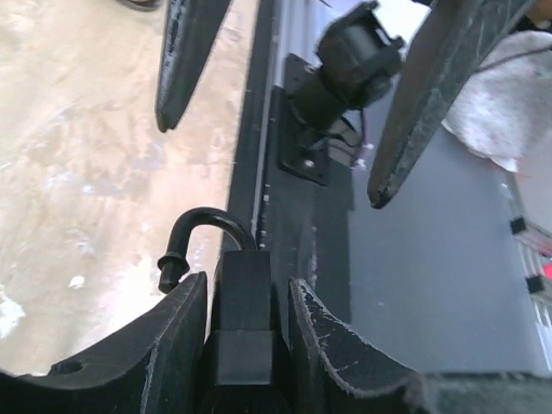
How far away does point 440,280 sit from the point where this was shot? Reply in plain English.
The distance from the camera to point 440,280 is 0.548 m.
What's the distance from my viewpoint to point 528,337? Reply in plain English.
In camera coordinates, point 528,337 has a depth of 0.617 m.
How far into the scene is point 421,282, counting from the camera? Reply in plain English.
Point 421,282 appears at a camera distance of 0.524 m.
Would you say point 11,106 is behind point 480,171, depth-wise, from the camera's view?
nope
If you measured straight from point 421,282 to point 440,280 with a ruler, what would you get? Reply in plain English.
distance from point 421,282 to point 440,280 is roughly 0.041 m
